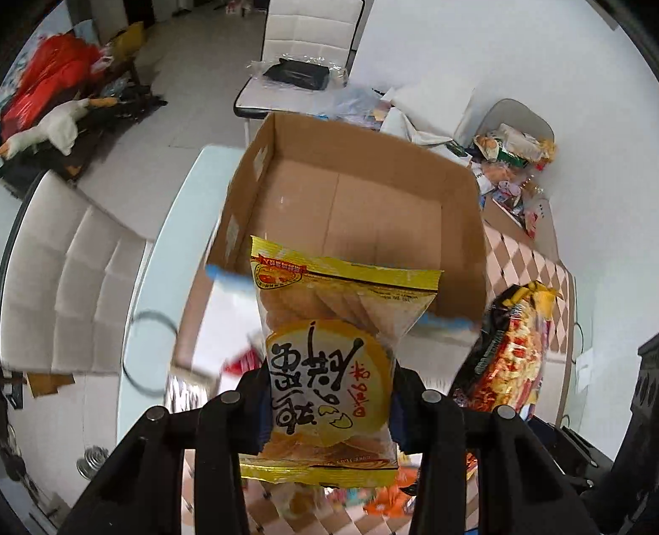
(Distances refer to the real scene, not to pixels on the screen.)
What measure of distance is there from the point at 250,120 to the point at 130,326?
0.924m

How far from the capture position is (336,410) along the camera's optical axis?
0.284 ft

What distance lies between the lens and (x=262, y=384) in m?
0.085

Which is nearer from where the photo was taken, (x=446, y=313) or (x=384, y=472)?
(x=384, y=472)

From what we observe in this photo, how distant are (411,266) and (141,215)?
4.162 ft

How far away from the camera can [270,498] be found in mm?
263

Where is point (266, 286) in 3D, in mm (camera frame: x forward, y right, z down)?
(102, -26, 8)

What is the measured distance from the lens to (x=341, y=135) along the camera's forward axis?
1.136 feet

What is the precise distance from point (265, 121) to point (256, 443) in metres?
0.364

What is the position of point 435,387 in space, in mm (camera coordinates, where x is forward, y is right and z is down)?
(356, 169, 190)

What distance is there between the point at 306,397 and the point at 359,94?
99.5 centimetres

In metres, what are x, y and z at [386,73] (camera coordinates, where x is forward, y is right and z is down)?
(0.804, 0.226, -0.785)

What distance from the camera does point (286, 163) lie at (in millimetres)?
410

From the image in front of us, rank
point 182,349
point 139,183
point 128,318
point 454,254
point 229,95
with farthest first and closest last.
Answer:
point 229,95 > point 139,183 > point 128,318 > point 454,254 > point 182,349

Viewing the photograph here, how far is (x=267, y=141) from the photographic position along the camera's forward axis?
346 mm

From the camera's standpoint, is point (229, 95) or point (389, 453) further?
point (229, 95)

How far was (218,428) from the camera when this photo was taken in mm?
58

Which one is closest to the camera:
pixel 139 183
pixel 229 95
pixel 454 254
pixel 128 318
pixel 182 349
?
pixel 182 349

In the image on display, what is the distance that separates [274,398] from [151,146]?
1.682m

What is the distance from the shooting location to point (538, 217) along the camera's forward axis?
2.818 ft

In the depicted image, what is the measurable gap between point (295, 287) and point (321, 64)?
1252mm

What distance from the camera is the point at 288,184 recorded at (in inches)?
15.76

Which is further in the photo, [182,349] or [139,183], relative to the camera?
[139,183]
